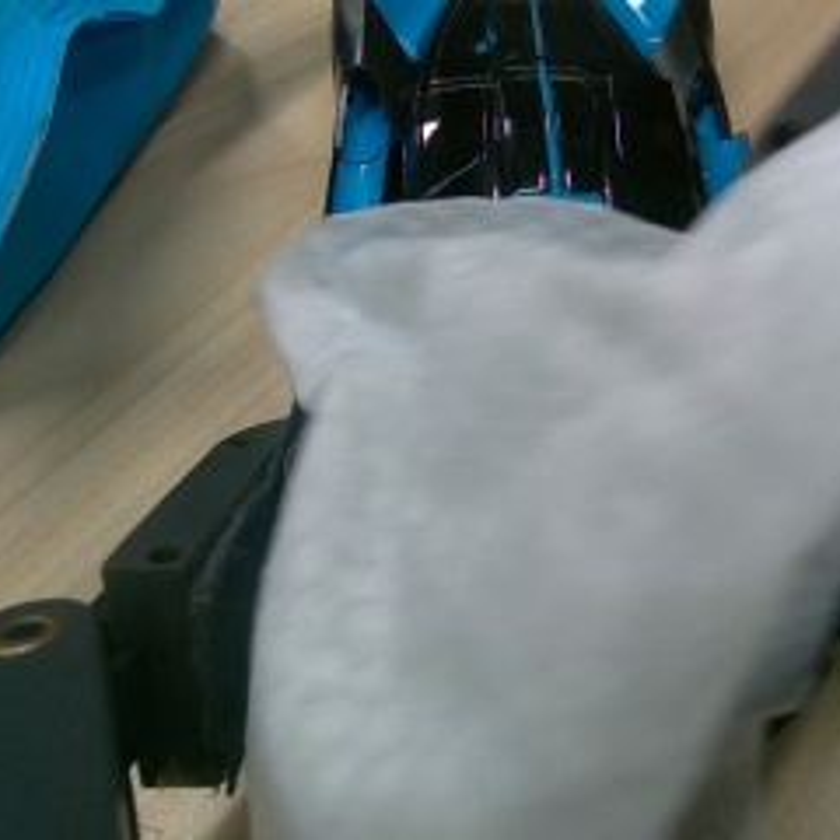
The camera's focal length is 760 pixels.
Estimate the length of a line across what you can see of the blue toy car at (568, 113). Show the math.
Physical span ≈ 6.0 cm
Edge pixels: (341, 113), (726, 113)
Span in the image = 726 − 341 = 385 px
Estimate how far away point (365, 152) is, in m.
0.11
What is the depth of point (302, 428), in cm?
8.0
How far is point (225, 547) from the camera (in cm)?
6.5
